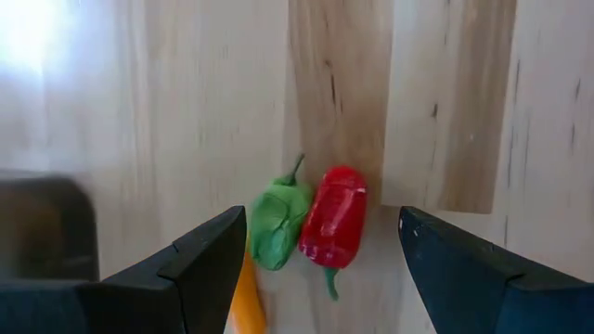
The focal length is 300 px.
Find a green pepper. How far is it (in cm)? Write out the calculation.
Pixel: (276, 221)
Endpoints: (260, 264), (298, 157)
Apparent span = sqrt((298 - 260)**2 + (264 - 157)**2) = 114 px
Real span ~ 5.0 cm
Depth = focal length * real span / apparent span = 300 * 5.0 / 114 = 13.2 cm
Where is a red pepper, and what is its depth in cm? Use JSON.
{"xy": [336, 216], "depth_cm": 11.4}
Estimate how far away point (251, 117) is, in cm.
14.0
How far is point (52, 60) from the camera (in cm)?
16.0
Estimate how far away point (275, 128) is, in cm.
13.9
